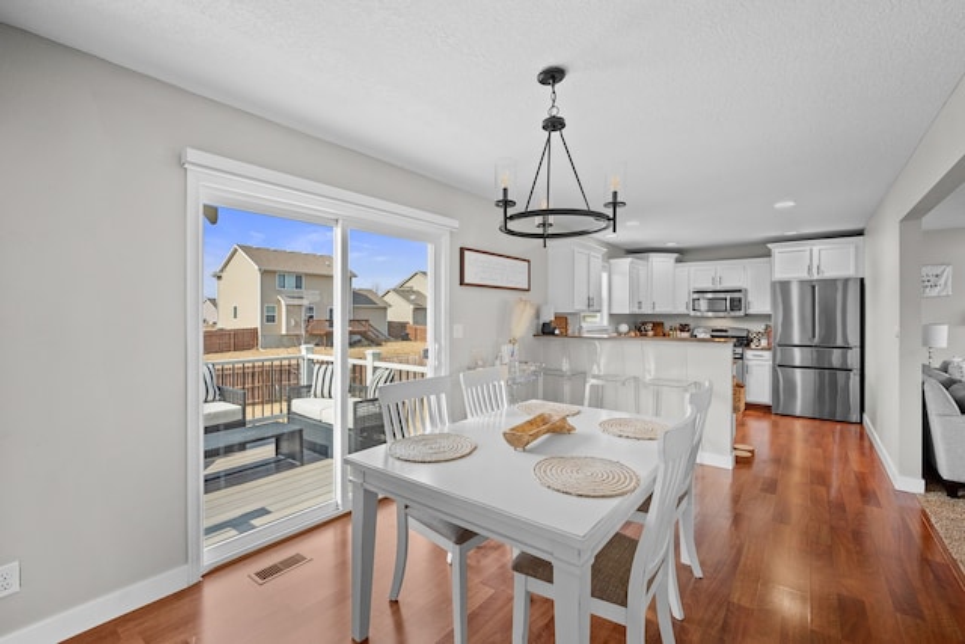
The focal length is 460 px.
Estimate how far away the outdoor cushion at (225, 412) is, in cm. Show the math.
Edges: (203, 415), (242, 409)
Real size ≈ 21.6 cm
Size in the image = √((242 − 203)² + (415 − 409)²) = 39 px
Distance = focal length × real size / size in the image = 460 × 21.6 / 39 = 254.8 cm
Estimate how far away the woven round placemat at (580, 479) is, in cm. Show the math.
Edges: (534, 474), (640, 480)
Real size ≈ 38.2 cm
Size in the image = √((640 − 534)² + (480 − 474)²) = 106 px
Distance = focal length × real size / size in the image = 460 × 38.2 / 106 = 165.8 cm
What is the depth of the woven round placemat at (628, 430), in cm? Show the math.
Edges: (599, 424), (663, 431)
Real size ≈ 31.9 cm
Size in the image = √((663 − 599)² + (431 − 424)²) = 64 px
Distance = focal length × real size / size in the image = 460 × 31.9 / 64 = 229.3 cm
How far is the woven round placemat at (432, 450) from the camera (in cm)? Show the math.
Edges: (388, 451), (477, 445)
Real size ≈ 38.4 cm
Size in the image = √((477 − 388)² + (451 − 445)²) = 89 px
Distance = focal length × real size / size in the image = 460 × 38.4 / 89 = 198.5 cm
